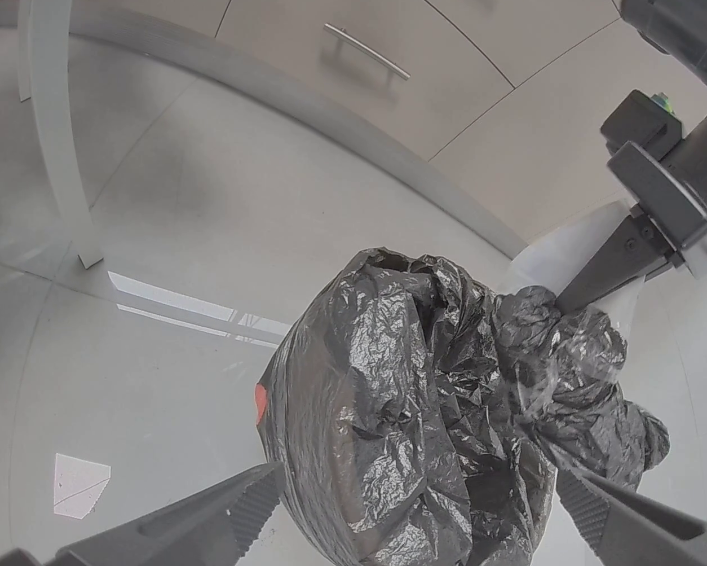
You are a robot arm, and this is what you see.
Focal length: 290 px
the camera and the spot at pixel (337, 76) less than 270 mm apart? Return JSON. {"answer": false}
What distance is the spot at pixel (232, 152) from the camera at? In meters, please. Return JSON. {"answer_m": 0.483}
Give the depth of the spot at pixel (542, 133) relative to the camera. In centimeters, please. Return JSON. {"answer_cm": 48.0}
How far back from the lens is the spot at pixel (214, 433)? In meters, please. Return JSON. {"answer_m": 0.300}
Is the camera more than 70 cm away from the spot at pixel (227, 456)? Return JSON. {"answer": false}
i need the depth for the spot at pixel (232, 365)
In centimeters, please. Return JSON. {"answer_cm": 34.7}
